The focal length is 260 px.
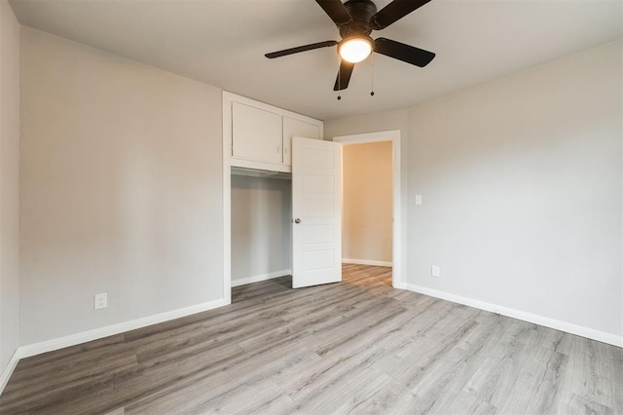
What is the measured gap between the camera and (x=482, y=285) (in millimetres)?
2865

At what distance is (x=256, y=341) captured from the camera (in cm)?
219

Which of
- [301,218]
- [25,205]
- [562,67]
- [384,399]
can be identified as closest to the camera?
[384,399]

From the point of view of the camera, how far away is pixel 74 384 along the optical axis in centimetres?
167

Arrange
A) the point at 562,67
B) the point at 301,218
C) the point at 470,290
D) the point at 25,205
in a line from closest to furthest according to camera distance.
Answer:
the point at 25,205, the point at 562,67, the point at 470,290, the point at 301,218

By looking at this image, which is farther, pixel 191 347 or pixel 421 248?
pixel 421 248

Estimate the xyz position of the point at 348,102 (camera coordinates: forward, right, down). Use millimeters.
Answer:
(3330, 468, -1342)

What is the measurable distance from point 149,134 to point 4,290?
1.52 metres

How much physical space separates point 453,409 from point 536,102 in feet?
8.95

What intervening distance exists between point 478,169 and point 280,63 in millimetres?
2367

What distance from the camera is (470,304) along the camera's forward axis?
9.63 feet

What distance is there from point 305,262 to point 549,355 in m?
2.54

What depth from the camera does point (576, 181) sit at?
89.5 inches

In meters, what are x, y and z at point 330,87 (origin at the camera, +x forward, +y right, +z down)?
(2.88, 0.21, -1.33)

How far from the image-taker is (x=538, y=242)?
2482mm

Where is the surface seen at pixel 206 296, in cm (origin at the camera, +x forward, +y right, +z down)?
(285, -115, 98)

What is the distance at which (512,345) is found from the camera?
6.97 feet

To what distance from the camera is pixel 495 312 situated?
9.00 ft

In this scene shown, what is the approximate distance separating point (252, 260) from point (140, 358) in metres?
2.04

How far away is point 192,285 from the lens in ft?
9.02

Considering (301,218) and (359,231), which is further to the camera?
(359,231)

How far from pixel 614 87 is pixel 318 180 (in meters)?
2.93
